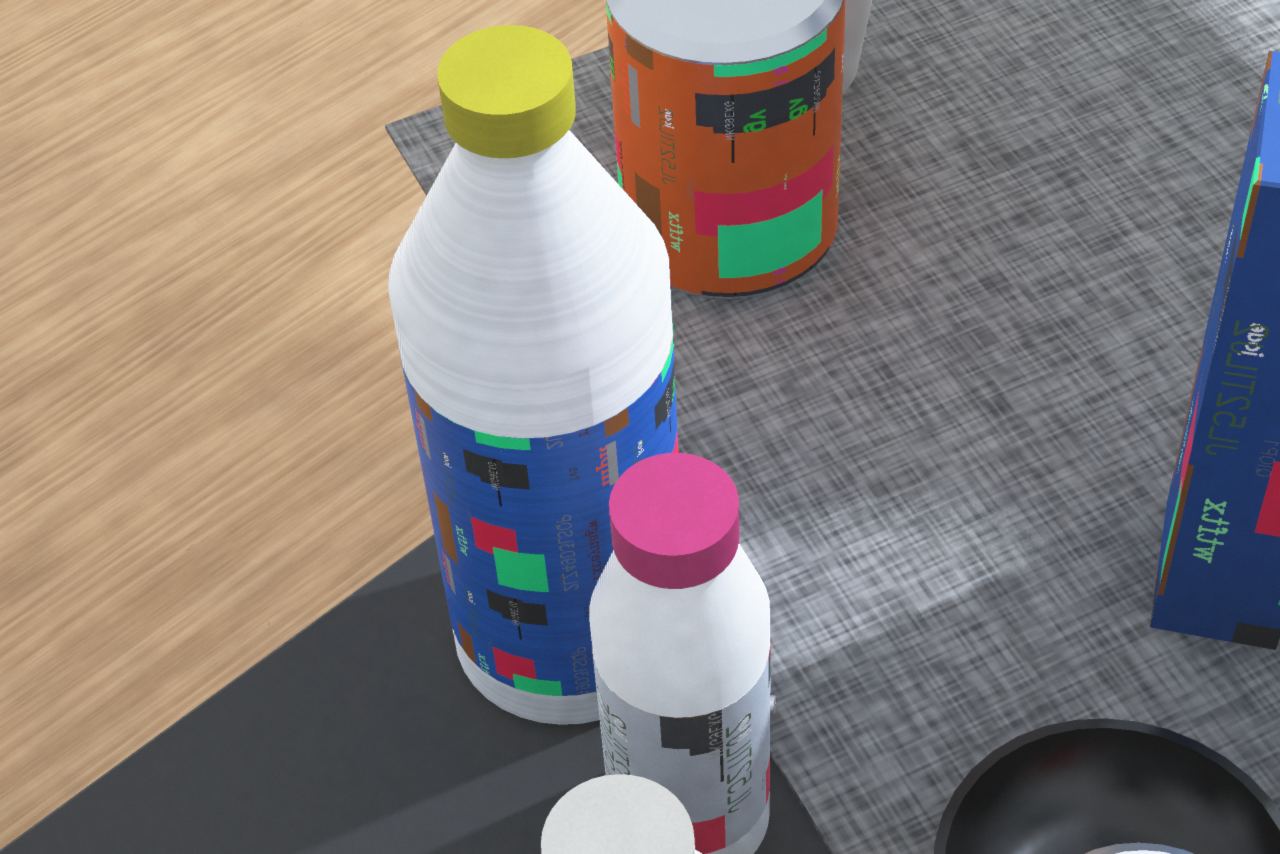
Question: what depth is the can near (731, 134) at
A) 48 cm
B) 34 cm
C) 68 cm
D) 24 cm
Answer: C) 68 cm

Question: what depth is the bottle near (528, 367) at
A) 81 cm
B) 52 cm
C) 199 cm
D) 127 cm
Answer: B) 52 cm

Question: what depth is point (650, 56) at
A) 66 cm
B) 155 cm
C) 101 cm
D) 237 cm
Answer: A) 66 cm

